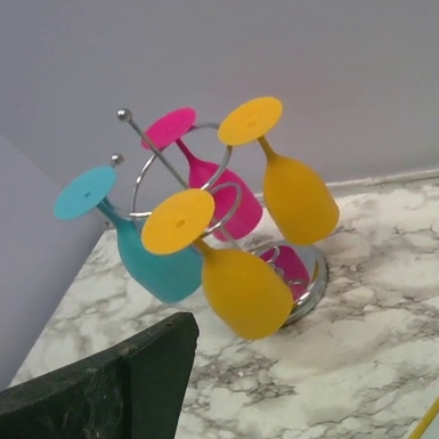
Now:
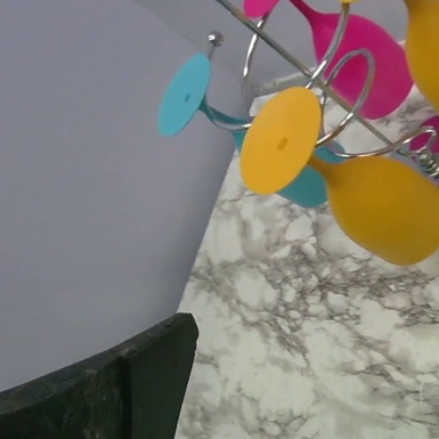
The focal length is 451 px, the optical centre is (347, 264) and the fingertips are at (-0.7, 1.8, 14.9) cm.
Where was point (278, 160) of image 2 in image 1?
[176, 233]
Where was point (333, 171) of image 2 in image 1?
[211, 252]
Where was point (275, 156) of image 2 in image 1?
[173, 231]
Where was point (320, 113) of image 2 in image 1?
[214, 207]
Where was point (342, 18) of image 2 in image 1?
[226, 157]
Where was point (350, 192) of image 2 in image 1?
[223, 269]
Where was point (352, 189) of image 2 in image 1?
[225, 267]
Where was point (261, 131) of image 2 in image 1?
[163, 215]
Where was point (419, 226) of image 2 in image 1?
[273, 297]
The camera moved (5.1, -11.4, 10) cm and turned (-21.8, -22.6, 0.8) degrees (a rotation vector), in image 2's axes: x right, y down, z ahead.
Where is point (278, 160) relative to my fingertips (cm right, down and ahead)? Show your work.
Same point in image 1: (176, 233)
Lens distortion: small
With the camera's turn undone = (176, 233) rotated by (21.8, 22.6, -0.8) degrees = (354, 55)
Shift in y = 55 − 160 = -105 px
Pixels from centre = 55 − 264 = -209 px
Depth = (focal length × move down − pixels from centre × move ahead) ÷ shift = (451 × (-11.4) − (-209) × 10) ÷ (-105) = (-5141.4 − (-2090)) ÷ (-105) = -3051.4 ÷ (-105) = 29.1 cm
Right of the camera = (x − centre x) × depth ÷ focal length = (278 − 347) × 29.1 ÷ 451 = -4.5 cm
Down from the camera = (y − centre y) × depth ÷ focal length = (160 − 264) × 29.1 ÷ 451 = -6.7 cm
From the fingertips = (right, down, depth) − fingertips = (-4.5, -6.7, 29.1) − (-0.7, 1.8, 14.9) = (-3.8, -8.5, 14.2) cm
Is that point where the fingertips would close? no
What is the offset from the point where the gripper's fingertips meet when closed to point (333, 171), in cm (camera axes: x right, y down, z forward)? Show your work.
Same point in image 1: (211, 252)
Lens distortion: small
With the camera's turn undone = (211, 252) rotated by (21.8, 22.6, -0.8) degrees = (390, 72)
Shift in y = 72 − 171 = -99 px
Pixels from centre = 72 − 264 = -192 px
Depth = (focal length × move down − pixels from centre × move ahead) ÷ shift = (451 × (-11.4) − (-192) × 10) ÷ (-99) = (-5141.4 − (-1920)) ÷ (-99) = -3221.4 ÷ (-99) = 32.5 cm
Right of the camera = (x − centre x) × depth ÷ focal length = (333 − 347) × 32.5 ÷ 451 = -1.0 cm
Down from the camera = (y − centre y) × depth ÷ focal length = (171 − 264) × 32.5 ÷ 451 = -6.7 cm
From the fingertips = (right, down, depth) − fingertips = (-1.0, -6.7, 32.5) − (-0.7, 1.8, 14.9) = (-0.3, -8.5, 17.6) cm
Is that point where the fingertips would close? no
